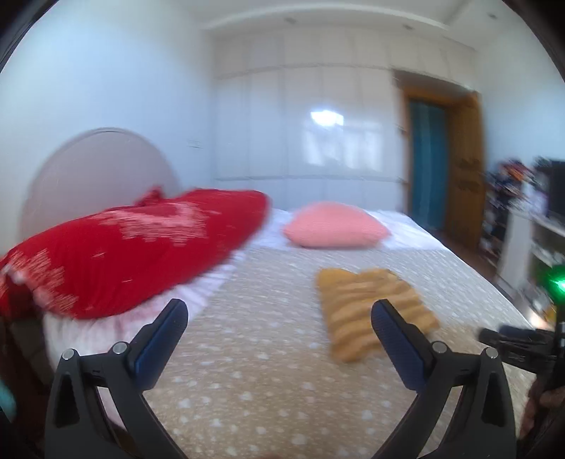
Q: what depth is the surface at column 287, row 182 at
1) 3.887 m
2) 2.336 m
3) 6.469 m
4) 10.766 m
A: 2) 2.336 m
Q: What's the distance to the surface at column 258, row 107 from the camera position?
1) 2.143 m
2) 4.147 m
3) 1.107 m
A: 1) 2.143 m
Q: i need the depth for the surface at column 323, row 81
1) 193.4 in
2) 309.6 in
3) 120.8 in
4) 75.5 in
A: 4) 75.5 in
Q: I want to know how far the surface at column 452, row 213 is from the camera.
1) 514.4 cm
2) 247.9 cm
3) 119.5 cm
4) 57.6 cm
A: 2) 247.9 cm
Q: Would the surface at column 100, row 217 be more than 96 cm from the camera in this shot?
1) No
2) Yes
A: 1) No
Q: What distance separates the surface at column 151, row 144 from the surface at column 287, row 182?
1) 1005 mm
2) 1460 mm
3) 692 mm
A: 2) 1460 mm
